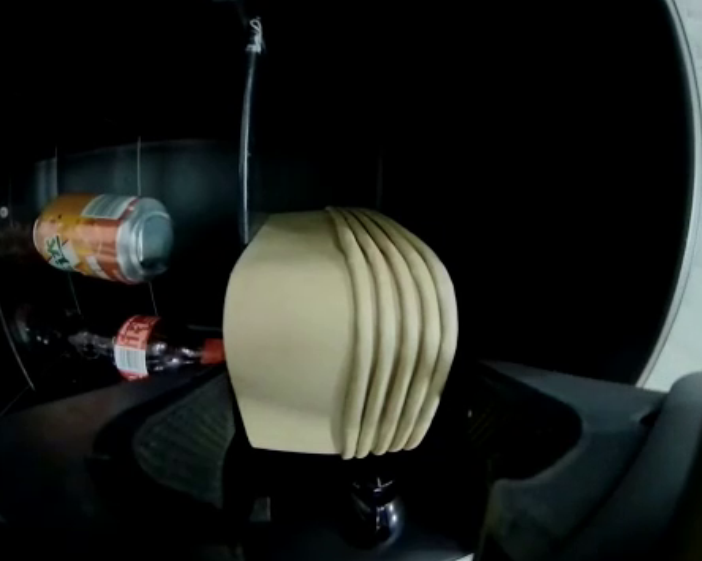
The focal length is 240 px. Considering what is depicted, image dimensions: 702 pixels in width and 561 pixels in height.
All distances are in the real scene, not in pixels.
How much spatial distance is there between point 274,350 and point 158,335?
0.17 m

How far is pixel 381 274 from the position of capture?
8.5cm

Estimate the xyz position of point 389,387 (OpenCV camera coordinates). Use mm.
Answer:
(15, 41, 88)

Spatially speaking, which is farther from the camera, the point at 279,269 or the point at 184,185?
the point at 184,185

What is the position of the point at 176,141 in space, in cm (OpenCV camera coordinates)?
(-22.4, -17.1, 22.9)

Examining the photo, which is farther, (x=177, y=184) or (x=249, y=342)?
(x=177, y=184)

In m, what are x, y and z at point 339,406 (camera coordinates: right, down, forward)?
(-0.005, 0.050, 0.091)

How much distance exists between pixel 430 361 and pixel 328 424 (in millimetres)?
51

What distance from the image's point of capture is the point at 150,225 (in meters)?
0.14

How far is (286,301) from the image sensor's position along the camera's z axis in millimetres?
83

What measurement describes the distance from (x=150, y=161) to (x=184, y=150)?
5.9 centimetres

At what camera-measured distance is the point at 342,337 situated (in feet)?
0.27

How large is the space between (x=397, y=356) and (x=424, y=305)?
0.02 m

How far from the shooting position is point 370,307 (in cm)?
8.1

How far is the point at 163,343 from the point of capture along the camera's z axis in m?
0.18

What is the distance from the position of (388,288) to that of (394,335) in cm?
1.6

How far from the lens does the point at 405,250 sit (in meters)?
0.09

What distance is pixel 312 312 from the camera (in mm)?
82

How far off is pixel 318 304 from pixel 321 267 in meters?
0.01

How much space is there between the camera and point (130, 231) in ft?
0.40
